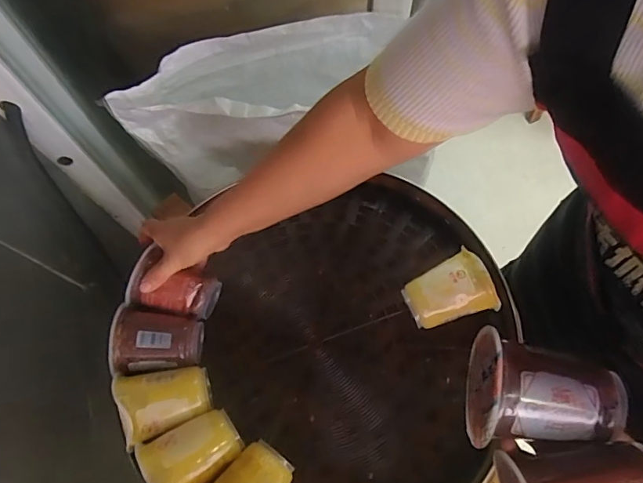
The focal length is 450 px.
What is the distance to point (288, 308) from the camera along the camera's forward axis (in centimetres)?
59.9

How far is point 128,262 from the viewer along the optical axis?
3.008 feet

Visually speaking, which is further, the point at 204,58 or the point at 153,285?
the point at 204,58

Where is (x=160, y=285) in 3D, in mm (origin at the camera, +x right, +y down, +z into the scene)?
(-197, 55, 550)

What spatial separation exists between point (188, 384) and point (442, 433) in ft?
1.013

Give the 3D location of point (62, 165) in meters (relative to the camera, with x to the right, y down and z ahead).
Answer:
(-0.447, -0.131, 0.781)

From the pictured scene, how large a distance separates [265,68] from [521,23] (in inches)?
21.61

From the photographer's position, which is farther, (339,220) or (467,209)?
(467,209)

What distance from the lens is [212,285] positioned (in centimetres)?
57.6

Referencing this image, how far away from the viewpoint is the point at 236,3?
0.713 meters

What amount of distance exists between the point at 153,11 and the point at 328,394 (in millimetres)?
623

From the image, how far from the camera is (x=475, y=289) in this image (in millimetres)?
525

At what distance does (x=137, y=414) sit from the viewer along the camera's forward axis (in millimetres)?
489

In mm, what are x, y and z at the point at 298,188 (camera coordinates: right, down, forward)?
(-22, -52, 440)

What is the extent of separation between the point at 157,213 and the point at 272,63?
0.959ft

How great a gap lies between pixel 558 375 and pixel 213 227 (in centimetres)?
35.9

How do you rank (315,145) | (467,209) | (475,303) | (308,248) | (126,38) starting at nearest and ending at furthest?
(315,145) < (475,303) < (308,248) < (126,38) < (467,209)

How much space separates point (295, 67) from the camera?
720mm

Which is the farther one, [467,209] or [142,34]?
[467,209]

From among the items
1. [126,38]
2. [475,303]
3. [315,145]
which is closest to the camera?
[315,145]

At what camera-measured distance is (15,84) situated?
637mm

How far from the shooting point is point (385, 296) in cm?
60.1

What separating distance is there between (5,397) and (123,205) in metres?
0.480
